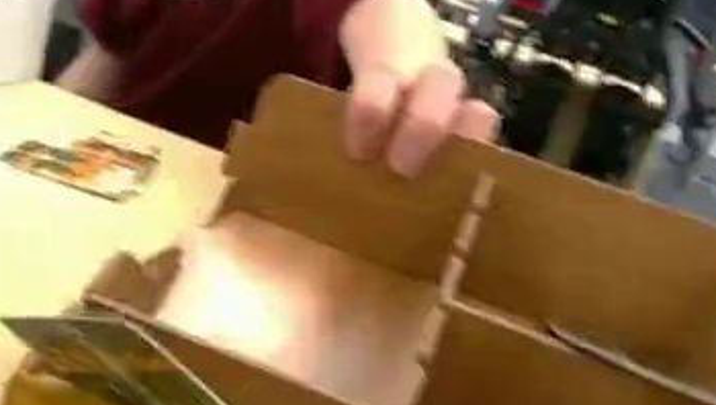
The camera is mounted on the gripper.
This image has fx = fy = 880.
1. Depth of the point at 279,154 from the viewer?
339 millimetres
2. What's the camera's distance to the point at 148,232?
518 millimetres
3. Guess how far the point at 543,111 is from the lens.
2147 millimetres
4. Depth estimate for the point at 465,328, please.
265 millimetres
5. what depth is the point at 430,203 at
331 millimetres
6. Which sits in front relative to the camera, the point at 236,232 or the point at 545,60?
the point at 236,232
